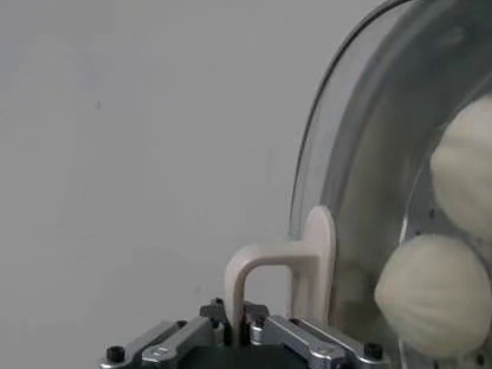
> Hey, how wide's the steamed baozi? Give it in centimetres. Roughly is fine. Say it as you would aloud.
six centimetres
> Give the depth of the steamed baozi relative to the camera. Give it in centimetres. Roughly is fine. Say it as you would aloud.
twenty-three centimetres
